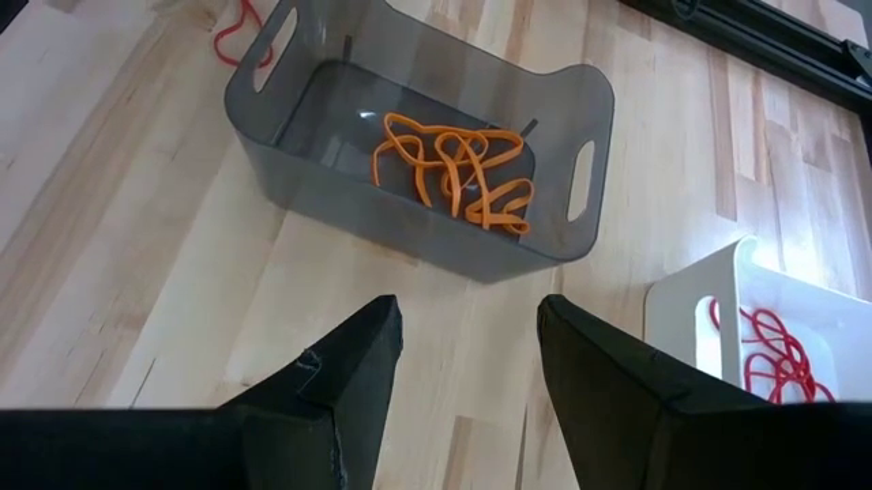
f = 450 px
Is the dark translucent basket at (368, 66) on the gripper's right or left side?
Should be left.
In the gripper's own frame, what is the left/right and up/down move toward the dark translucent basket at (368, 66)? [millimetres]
Go 59 millimetres to the left and 62 millimetres up.
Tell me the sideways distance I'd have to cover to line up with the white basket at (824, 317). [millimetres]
Maybe 290 millimetres to the right.
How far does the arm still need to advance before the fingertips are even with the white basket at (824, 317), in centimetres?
Approximately 20.2 centimetres.
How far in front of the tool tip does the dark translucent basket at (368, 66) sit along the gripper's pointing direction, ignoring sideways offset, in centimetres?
About 24.7 centimetres, forward only.
